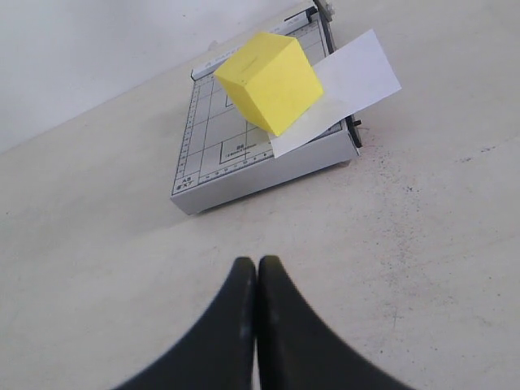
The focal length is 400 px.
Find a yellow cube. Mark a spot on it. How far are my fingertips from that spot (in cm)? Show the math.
Where the fingertips would meet: at (256, 283), depth ≈ 12.0 cm
Yellow cube: at (270, 80), depth ≈ 33.2 cm
Ahead = object depth − fingertip depth = 33.2 − 12.0 = 21.2 cm
Right of the fingertips ≈ 1.0 cm
Down from the fingertips ≈ -11.2 cm
Straight-line distance = √(ahead² + right² + down²) = √(21.2² + 1.0² + (-11.2)²) = 24.0 cm
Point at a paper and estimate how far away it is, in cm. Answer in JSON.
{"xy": [356, 76], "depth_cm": 35.2}
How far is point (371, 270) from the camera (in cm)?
27.6
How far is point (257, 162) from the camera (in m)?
0.352
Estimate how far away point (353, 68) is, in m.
0.361
